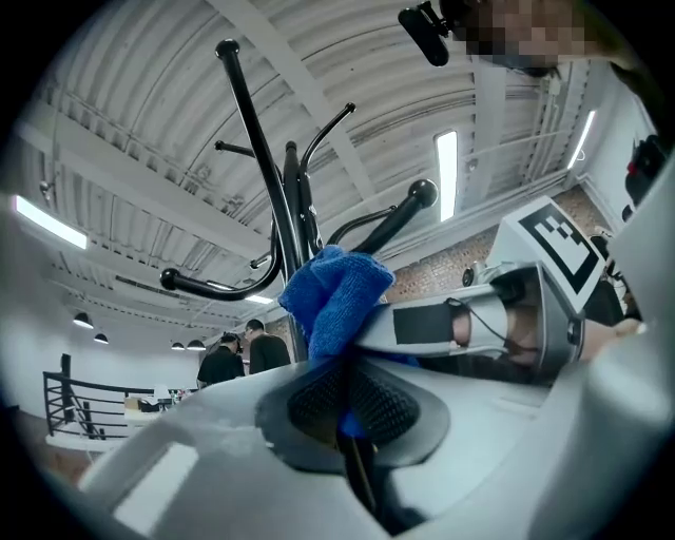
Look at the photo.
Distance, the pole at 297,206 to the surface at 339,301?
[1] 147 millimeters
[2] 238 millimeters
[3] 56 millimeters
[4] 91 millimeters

1

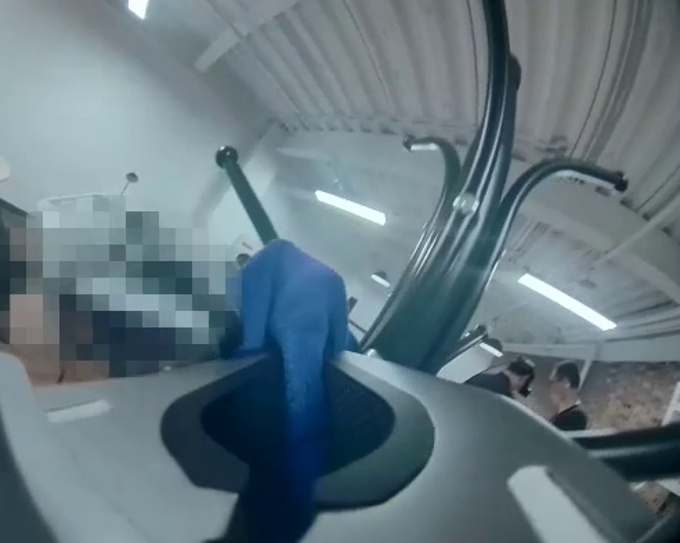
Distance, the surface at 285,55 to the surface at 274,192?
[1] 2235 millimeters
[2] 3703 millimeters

1

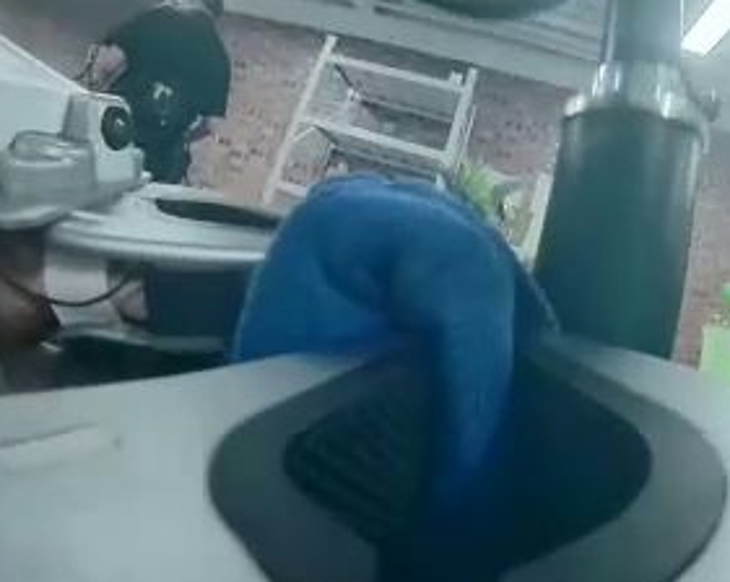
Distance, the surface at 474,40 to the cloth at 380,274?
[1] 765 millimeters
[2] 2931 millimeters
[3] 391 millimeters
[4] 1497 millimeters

2

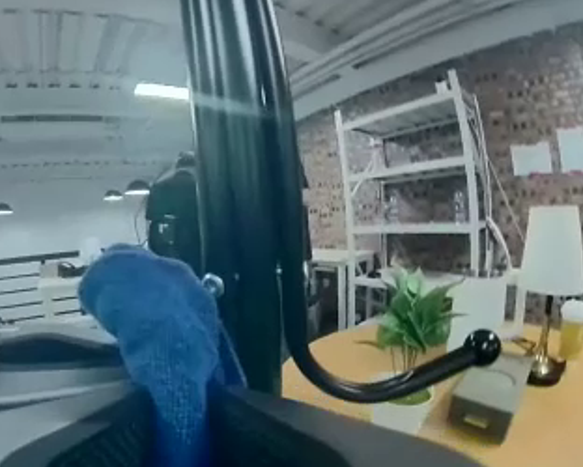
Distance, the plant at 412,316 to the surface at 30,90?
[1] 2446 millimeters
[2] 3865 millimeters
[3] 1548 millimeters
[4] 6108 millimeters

2

